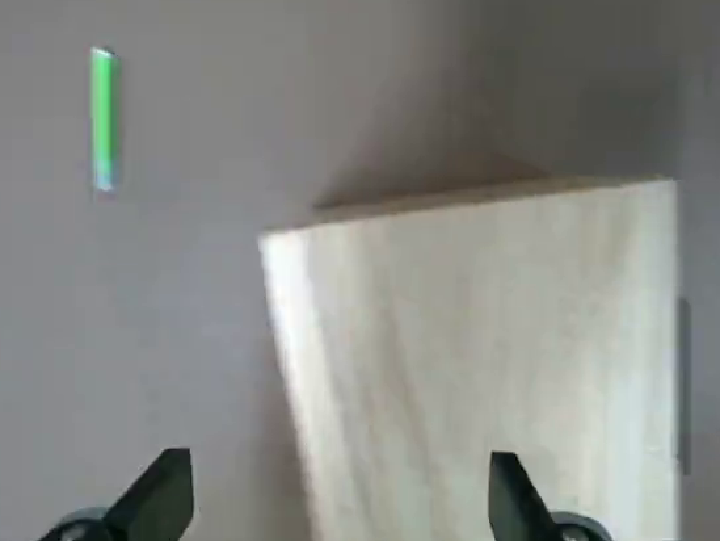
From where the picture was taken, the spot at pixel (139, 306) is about 538 mm away.
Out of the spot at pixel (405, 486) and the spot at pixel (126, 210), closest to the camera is the spot at pixel (405, 486).
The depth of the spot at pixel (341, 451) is 352 mm.
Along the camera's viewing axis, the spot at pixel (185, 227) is 520 mm out.
